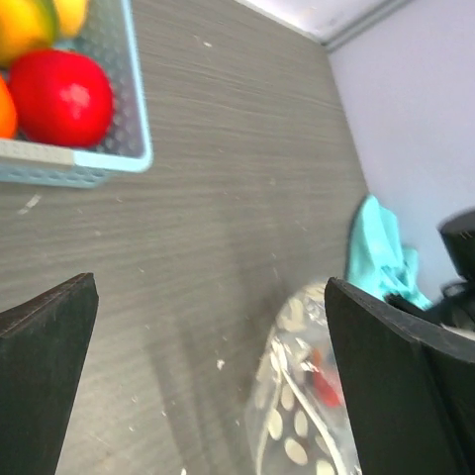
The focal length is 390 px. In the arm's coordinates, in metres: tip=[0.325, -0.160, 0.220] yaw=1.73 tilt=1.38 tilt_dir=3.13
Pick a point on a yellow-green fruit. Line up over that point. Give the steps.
Yellow-green fruit: at (1, 30)
Spot straight below the gripper: (28, 345)
Error right in the picture ~ -0.083 m
Error up in the picture ~ 0.202 m
Picture right, in the arm's axes = (cos(yaw), sin(yaw)) = (cos(1.73), sin(1.73)) = (-0.159, 0.987)
Picture up, in the arm's axes = (-sin(yaw), cos(yaw)) = (-0.987, -0.159)
Move = error right * picture right + error up * picture up = -0.083 * (-0.159, 0.987) + 0.202 * (-0.987, -0.159) = (-0.186, -0.114) m
New position = tip + move = (0.325, -0.160) + (-0.186, -0.114) = (0.139, -0.274) m
Distance to move = sqrt((-0.186)**2 + (-0.114)**2) = 0.218 m
Lined up to begin with (within 0.02 m)? 0.218 >= 0.02, so no
